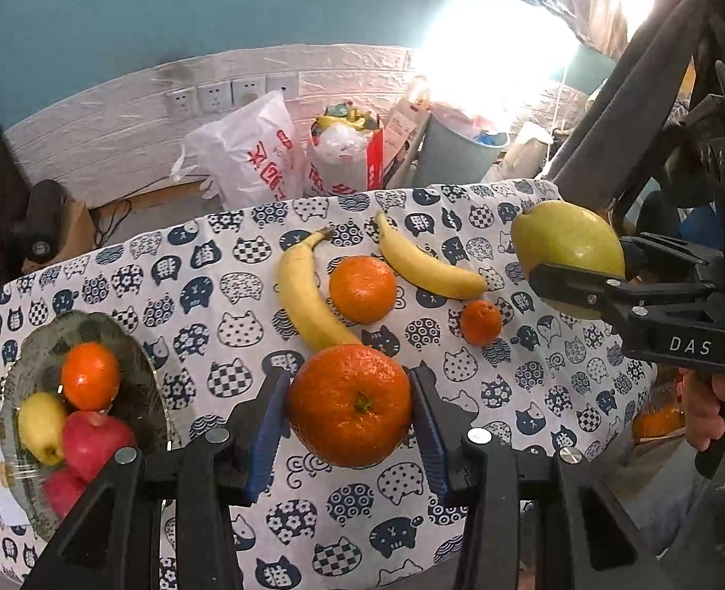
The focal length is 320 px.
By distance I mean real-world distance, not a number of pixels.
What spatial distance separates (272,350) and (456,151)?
72.2cm

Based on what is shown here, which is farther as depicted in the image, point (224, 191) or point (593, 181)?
point (224, 191)

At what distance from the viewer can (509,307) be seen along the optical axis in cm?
36.4

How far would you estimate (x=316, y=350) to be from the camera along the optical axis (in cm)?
28.0

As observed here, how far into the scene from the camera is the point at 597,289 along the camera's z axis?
11.9 cm

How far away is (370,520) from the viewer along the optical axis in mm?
220

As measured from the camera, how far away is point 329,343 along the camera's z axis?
274 millimetres

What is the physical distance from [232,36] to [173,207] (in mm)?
510

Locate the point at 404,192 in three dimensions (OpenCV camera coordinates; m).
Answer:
(0.055, -0.132, 0.398)

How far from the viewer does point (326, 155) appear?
2.122ft

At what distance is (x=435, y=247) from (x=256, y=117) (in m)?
0.531

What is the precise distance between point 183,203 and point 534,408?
95.2 cm

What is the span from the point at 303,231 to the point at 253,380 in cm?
17.4

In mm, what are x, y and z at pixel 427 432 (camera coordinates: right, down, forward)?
(19, 40, 85)

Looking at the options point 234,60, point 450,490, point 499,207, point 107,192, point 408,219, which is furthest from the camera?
point 107,192

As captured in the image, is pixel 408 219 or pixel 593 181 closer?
pixel 408 219

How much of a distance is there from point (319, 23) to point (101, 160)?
0.667 metres

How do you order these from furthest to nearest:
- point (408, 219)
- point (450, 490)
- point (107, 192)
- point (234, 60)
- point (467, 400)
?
1. point (107, 192)
2. point (234, 60)
3. point (408, 219)
4. point (467, 400)
5. point (450, 490)

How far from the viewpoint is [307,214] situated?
0.357 metres

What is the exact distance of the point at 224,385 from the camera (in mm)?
246

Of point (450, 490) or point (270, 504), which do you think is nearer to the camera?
point (450, 490)

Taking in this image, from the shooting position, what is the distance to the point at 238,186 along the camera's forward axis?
2.156 ft

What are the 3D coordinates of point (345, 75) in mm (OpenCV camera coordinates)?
(-37, -568, 691)
